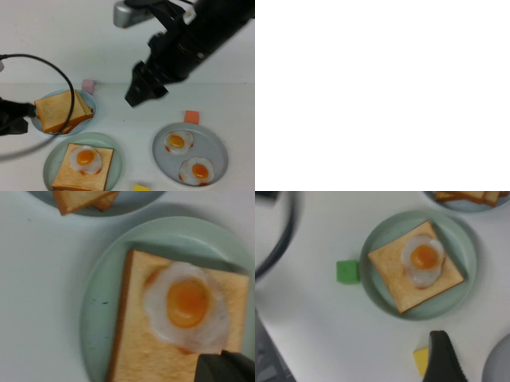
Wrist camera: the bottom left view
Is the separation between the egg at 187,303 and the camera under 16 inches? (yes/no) Yes.
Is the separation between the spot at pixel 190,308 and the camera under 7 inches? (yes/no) No.
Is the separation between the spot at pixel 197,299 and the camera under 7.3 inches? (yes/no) No.
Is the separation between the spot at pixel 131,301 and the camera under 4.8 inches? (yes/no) No.
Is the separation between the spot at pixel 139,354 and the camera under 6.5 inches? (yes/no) No.
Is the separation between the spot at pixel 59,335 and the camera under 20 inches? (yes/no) Yes.
